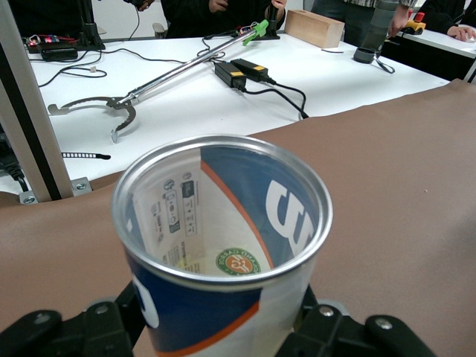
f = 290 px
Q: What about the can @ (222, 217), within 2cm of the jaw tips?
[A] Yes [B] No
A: [B]
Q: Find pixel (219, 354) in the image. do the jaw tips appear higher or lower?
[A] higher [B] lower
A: [A]
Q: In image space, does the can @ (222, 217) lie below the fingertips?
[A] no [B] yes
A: [A]
